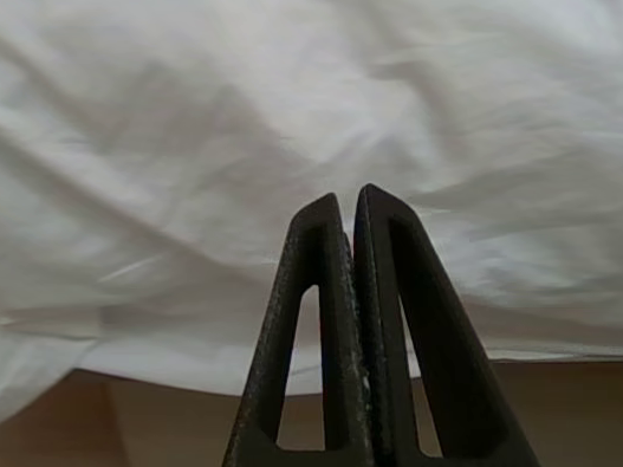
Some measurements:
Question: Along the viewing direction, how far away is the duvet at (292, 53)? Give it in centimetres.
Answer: 44 centimetres

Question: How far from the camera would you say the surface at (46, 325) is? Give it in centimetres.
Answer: 56 centimetres

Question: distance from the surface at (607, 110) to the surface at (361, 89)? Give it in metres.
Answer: 0.14 metres

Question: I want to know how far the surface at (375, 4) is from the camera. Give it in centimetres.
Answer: 44 centimetres

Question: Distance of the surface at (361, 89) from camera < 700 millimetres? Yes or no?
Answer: yes

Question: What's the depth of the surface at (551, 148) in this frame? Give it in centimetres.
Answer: 44 centimetres

